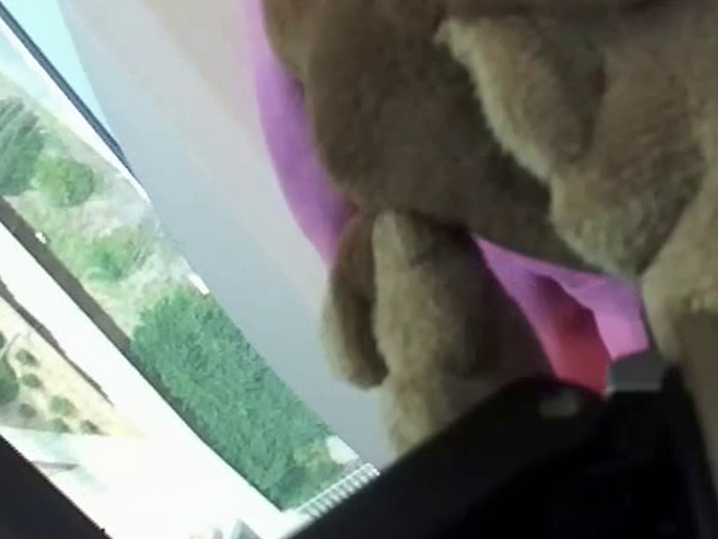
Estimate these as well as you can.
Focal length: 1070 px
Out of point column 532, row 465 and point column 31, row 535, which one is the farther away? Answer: point column 31, row 535
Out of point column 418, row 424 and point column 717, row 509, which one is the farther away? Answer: point column 418, row 424
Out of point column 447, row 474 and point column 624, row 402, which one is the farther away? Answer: point column 624, row 402
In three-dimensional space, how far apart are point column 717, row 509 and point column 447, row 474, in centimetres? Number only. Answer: 2.7
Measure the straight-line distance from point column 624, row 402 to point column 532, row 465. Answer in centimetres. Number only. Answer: 2.4
